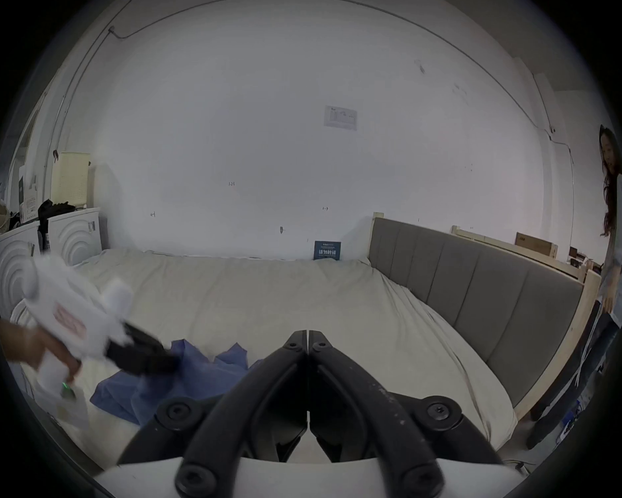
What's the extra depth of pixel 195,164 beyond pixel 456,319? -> 0.386 metres farther.
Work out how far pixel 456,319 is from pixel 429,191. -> The distance is about 0.921 metres.
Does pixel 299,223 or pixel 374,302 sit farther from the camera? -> Pixel 299,223 is more distant.
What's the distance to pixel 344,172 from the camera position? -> Looks like 1.031 metres.
